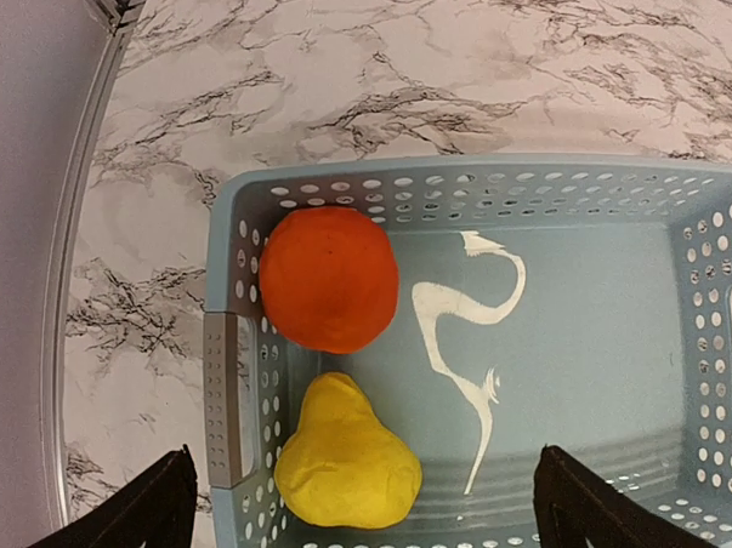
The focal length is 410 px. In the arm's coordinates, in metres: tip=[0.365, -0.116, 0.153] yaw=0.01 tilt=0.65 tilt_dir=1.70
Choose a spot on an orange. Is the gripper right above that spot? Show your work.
Orange: pixel (329, 268)
Spot straight below the gripper: (386, 407)
Error right in the picture ≈ -0.021 m
Error up in the picture ≈ 0.070 m
Picture right, in the arm's axes = (cos(yaw), sin(yaw)) = (cos(0.01), sin(0.01)) = (1.000, 0.010)
Picture up, in the arm's axes = (-sin(yaw), cos(yaw)) = (-0.010, 1.000)
Move = error right · picture right + error up · picture up = -0.021 · (1.000, 0.010) + 0.070 · (-0.010, 1.000) = (-0.022, 0.070) m
New position = tip + move = (0.365, -0.116) + (-0.022, 0.070) = (0.343, -0.046) m
Distance to move = √((-0.022)² + 0.070²) = 0.073 m
Lined up (within 0.02 m)? 0.073 ≥ 0.02, so no
